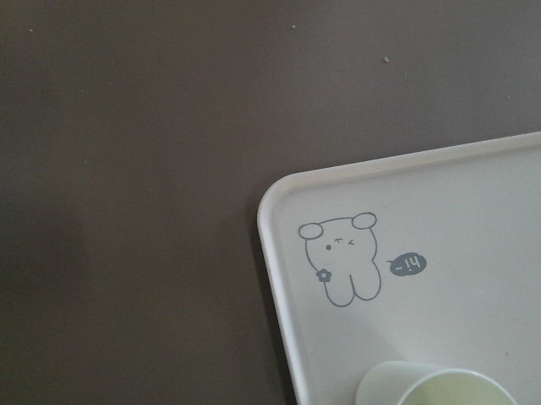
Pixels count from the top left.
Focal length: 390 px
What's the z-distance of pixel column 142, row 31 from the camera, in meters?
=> 0.308 meters.
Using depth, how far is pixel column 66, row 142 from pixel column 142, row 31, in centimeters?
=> 10.5 centimeters.
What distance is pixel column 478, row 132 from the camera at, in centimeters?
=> 31.7 centimeters.
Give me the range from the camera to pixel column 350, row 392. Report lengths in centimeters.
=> 26.6 centimeters.
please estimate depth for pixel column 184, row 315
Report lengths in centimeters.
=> 26.8 centimeters.
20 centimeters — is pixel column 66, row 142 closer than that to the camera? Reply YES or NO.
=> NO.
